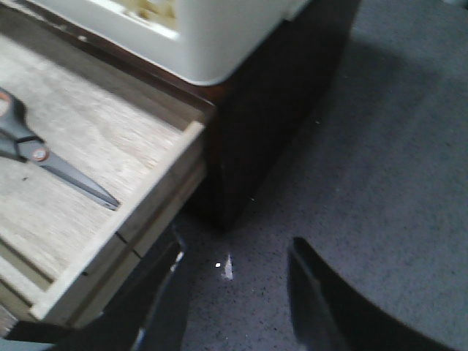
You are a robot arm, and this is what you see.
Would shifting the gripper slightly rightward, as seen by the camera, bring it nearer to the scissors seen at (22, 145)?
no
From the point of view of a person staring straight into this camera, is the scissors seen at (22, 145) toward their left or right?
right
